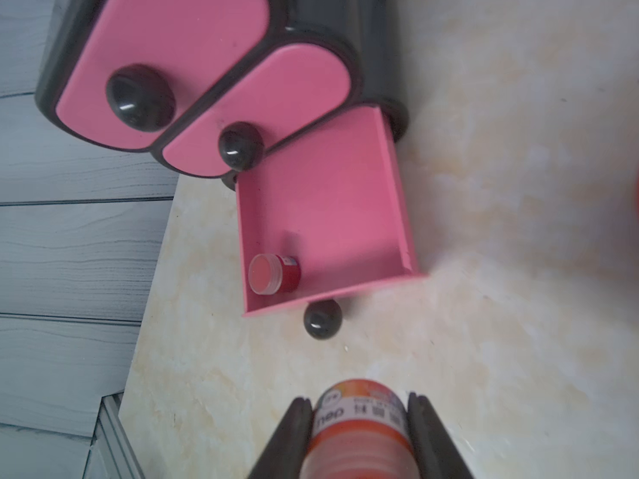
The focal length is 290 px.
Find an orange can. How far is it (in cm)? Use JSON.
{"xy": [358, 444], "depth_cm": 7.2}
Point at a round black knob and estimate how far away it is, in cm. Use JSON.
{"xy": [138, 91], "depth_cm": 14.2}
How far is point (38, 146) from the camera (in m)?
0.405
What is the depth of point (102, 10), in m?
0.121
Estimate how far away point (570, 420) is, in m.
0.148
